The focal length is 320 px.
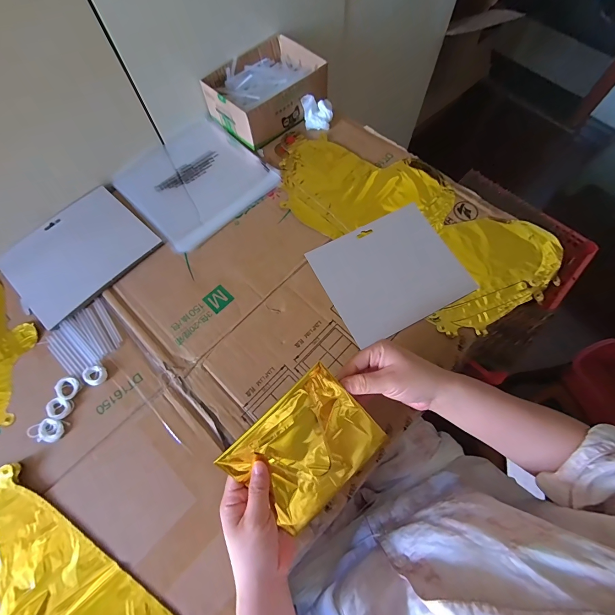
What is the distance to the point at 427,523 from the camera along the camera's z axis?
338 mm

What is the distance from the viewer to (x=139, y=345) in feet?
1.420

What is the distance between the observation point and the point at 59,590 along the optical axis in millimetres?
336

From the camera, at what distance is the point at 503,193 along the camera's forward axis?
0.843 metres

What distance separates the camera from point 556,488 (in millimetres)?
322

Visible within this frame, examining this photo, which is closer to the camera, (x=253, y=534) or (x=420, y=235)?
(x=253, y=534)

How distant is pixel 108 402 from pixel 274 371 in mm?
213

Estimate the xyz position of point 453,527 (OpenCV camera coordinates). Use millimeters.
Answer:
(138, 209, 305)

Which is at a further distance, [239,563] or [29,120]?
[29,120]

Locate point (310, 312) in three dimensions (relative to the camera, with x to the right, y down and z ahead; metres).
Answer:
(0.004, 0.008, 0.446)

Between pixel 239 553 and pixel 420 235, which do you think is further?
pixel 420 235

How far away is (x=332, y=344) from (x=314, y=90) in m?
0.452

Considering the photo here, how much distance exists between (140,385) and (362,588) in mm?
335

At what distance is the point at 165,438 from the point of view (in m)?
0.388

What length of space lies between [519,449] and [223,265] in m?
0.429

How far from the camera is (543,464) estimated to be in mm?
338

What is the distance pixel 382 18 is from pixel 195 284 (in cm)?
126.0

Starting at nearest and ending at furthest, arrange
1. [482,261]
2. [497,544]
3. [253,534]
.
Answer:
[497,544] → [253,534] → [482,261]

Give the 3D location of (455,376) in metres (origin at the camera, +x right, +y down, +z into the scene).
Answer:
(0.152, 0.071, 0.329)

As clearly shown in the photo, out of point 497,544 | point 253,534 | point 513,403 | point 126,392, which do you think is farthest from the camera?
point 126,392

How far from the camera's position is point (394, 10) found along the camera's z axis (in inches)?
42.93

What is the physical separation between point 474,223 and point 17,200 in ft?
2.325

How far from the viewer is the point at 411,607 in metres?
0.267
